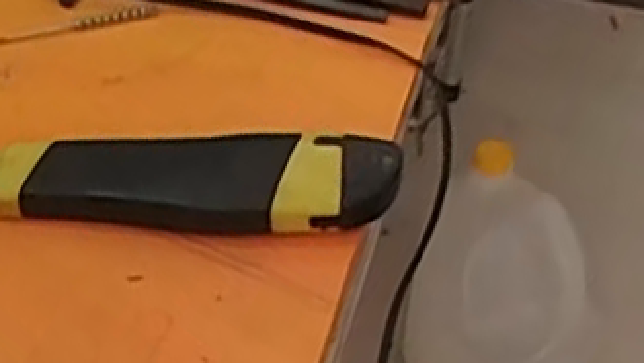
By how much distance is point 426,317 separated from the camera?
33.77 inches

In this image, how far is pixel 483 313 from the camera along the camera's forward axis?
0.85m

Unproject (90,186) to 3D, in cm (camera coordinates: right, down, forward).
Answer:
(-8.2, 0.2, 39.4)

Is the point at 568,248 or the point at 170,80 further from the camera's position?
the point at 568,248

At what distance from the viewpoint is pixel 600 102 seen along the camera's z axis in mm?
1149

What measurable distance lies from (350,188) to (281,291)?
1.72 inches

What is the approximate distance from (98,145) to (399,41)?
0.443 feet

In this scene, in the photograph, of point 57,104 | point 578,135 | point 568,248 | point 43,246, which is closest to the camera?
point 43,246

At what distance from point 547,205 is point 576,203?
0.32 meters

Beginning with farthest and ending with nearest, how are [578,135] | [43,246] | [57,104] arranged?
[578,135]
[57,104]
[43,246]

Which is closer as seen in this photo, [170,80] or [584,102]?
[170,80]

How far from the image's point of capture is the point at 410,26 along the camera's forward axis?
1.556 feet

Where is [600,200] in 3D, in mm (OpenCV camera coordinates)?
(267, 17, 1128)

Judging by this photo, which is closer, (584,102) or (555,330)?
(555,330)

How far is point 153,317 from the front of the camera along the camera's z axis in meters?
0.37

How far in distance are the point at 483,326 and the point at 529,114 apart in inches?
16.34

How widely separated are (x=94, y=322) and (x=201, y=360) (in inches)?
1.50

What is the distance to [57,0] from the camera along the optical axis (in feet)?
1.57

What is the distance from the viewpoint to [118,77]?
452mm

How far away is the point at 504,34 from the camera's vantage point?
119.9 cm

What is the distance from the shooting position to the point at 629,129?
1132mm

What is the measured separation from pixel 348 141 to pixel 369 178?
0.73 inches

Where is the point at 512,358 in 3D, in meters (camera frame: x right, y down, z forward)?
(0.140, 0.130, 0.865)
